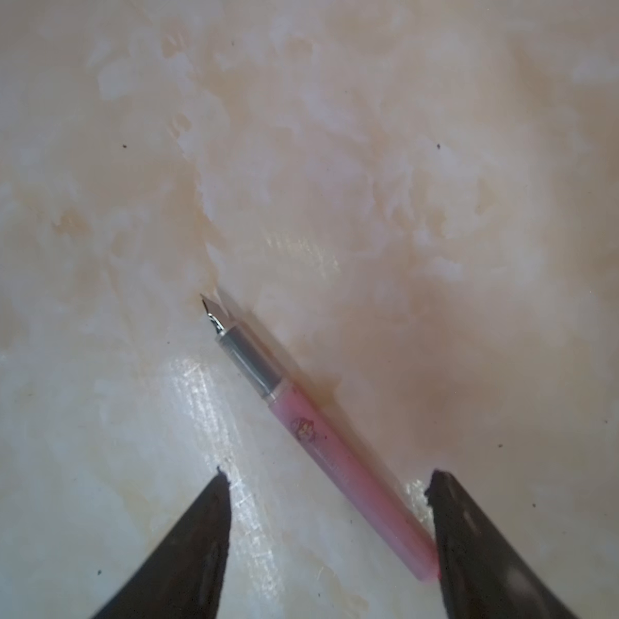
Tell me how far the end effector's fingertips are from the pink pen at x=307, y=427. Measure in cm.

2.9 centimetres.

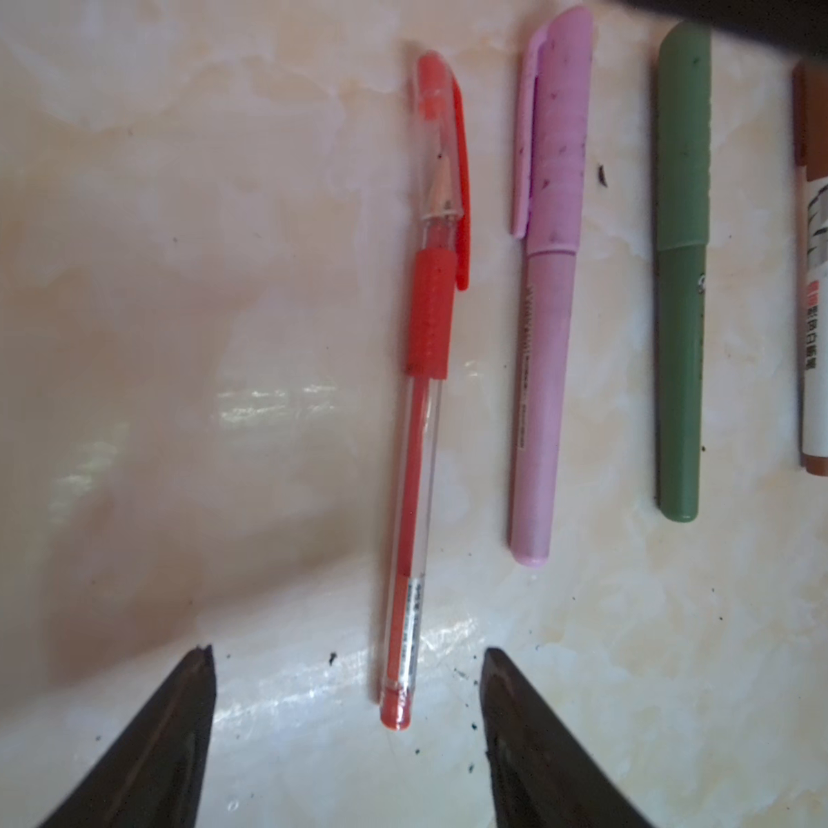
Tell me how far the end effector's fingertips are from the red pen at x=417, y=401. Measure in cm.

6.1 centimetres.

